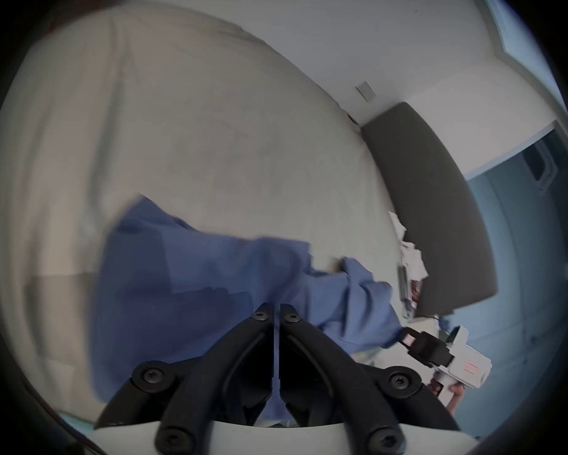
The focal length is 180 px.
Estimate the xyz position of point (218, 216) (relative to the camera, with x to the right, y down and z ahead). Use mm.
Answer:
(-69, -12, 177)

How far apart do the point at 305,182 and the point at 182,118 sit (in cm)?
23.1

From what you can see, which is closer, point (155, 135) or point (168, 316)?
point (168, 316)

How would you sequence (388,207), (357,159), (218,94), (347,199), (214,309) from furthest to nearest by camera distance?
(388,207) → (357,159) → (347,199) → (218,94) → (214,309)

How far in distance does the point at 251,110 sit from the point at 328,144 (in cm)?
29.9

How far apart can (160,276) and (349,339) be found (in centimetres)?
25.3

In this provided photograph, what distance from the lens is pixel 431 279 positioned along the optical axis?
674 mm

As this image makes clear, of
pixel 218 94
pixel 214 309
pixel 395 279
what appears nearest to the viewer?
pixel 214 309

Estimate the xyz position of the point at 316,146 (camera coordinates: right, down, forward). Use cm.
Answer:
(8.6, -21.1, 42.7)

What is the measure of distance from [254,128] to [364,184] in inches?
19.77

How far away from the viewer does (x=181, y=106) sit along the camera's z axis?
0.183m

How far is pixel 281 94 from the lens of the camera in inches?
16.78

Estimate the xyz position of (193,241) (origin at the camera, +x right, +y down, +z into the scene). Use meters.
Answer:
(-0.081, 0.012, 0.145)

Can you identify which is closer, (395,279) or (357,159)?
(395,279)

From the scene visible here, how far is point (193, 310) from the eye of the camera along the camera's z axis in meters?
0.128

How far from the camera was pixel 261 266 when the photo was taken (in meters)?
0.182

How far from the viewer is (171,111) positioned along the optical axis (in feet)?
0.558

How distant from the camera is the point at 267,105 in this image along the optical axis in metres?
0.342

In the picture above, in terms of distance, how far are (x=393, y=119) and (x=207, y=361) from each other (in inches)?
62.56

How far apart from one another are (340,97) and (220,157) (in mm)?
1356

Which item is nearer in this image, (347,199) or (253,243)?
(253,243)

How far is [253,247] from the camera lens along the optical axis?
0.604 feet

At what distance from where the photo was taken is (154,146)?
0.475ft
